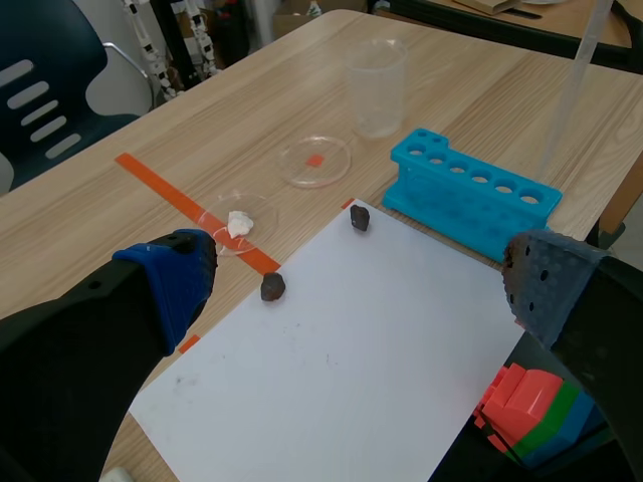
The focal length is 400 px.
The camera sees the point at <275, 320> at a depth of 0.353 meters.
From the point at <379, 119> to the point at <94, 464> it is 0.474 meters.
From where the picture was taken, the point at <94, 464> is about 0.074 meters away.
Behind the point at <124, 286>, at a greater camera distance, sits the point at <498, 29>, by 0.692 meters.
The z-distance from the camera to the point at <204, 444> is 0.292 meters.
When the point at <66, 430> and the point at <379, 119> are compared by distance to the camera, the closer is the point at <66, 430>.
